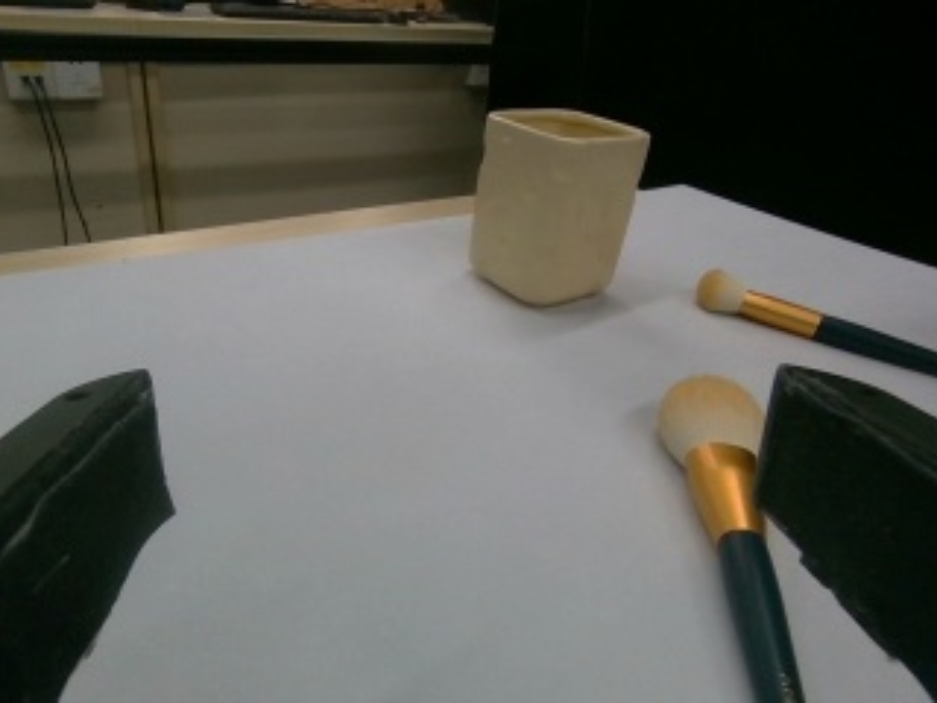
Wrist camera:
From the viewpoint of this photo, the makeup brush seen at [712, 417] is 27 cm away.
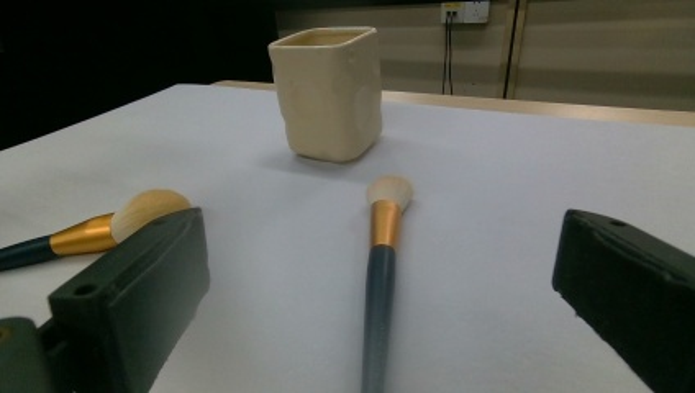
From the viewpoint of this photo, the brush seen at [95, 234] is 26 cm away.
